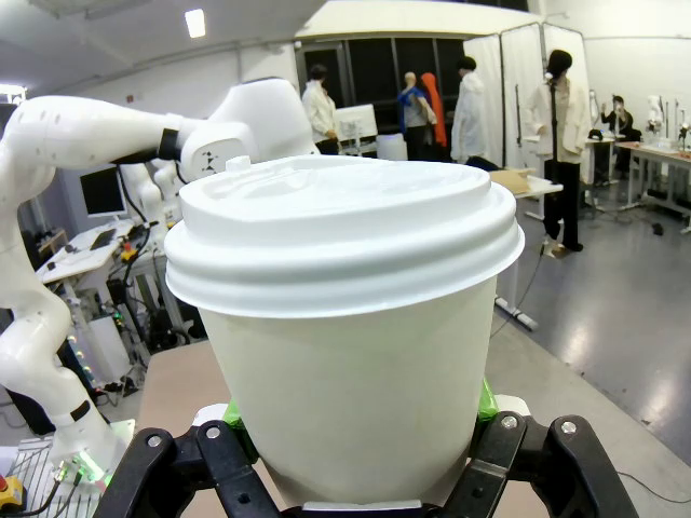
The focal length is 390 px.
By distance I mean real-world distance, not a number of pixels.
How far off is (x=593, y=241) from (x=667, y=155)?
4.879 feet

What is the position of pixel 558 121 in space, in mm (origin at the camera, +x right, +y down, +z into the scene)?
(1648, -1139, 2584)

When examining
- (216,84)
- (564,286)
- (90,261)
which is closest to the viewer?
(90,261)

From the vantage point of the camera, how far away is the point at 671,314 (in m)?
2.06

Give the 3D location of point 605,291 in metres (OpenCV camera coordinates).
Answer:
(1.917, 0.170, 2.464)

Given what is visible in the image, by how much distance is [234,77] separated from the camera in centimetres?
551.4

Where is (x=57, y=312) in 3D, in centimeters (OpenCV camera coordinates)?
(-55.9, 8.5, 61.9)

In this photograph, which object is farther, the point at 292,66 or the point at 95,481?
the point at 292,66

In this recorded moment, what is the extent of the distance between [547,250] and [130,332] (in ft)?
10.94

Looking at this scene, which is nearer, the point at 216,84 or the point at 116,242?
the point at 116,242

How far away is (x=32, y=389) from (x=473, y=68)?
3914mm

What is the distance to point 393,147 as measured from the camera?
4552mm

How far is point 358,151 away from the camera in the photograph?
498.6cm

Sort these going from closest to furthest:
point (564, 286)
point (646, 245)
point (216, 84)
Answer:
point (564, 286), point (646, 245), point (216, 84)

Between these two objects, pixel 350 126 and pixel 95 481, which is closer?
pixel 95 481

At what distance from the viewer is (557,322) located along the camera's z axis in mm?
2246

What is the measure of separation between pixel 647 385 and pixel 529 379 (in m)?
0.72

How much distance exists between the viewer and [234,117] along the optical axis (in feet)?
1.46

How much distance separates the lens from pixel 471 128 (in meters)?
3.42

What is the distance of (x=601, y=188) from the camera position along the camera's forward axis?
483.5 cm

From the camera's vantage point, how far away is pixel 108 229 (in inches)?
100.73

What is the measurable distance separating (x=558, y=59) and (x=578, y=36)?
2.07 meters

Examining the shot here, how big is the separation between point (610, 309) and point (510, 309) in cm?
79.8
